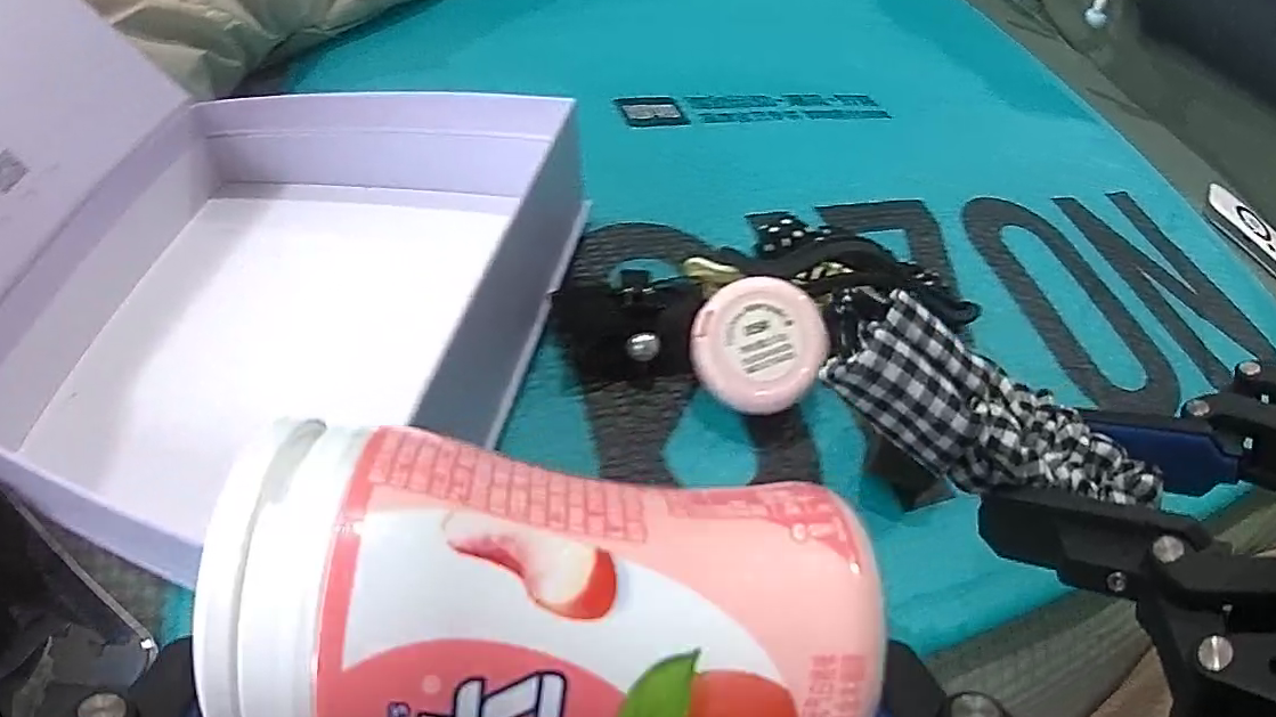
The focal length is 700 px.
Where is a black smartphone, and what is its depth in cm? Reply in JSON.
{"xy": [22, 616], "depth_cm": 20.3}
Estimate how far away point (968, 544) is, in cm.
21.1
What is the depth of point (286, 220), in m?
0.34
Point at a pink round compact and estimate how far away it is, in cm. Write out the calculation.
Pixel: (756, 337)
Edges: (711, 297), (806, 391)
Apparent size = √((806 - 711)² + (391 - 297)²) = 134 px
True size ≈ 4.8 cm
Distance from the camera = focal length · true size / apparent size = 700 · 4.8 / 134 = 25.1 cm
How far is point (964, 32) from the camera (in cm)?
49.5
